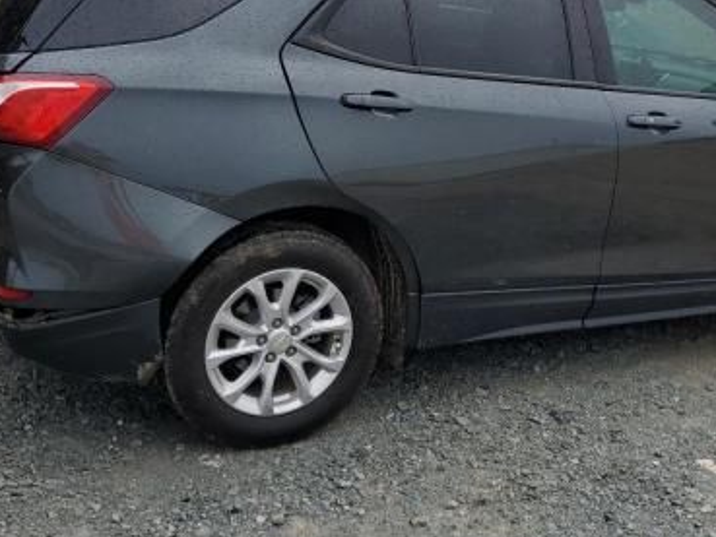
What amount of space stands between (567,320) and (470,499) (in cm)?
96

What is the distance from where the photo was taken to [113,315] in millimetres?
3186

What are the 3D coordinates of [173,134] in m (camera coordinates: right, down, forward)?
(-0.54, -0.39, 3.10)

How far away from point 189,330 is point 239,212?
1.29 ft

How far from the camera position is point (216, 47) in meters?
3.18

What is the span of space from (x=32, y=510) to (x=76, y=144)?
1063 mm

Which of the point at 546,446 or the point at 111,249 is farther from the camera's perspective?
the point at 546,446

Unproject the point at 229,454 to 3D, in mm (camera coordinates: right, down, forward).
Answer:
(-413, 603, 3477)

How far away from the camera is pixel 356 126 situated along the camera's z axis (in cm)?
333

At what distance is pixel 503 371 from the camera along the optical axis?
424 cm

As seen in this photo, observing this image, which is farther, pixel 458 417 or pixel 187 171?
pixel 458 417

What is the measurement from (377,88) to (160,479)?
1404 millimetres

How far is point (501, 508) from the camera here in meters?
3.26

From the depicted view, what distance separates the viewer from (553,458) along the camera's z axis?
357 centimetres

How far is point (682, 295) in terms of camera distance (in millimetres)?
4190

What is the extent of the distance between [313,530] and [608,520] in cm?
90

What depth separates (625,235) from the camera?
392cm

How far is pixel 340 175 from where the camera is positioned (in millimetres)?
3309

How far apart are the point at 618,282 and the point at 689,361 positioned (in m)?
0.73

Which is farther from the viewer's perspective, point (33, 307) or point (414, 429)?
point (414, 429)

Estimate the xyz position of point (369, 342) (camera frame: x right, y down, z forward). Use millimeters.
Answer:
(41, 247, 3551)
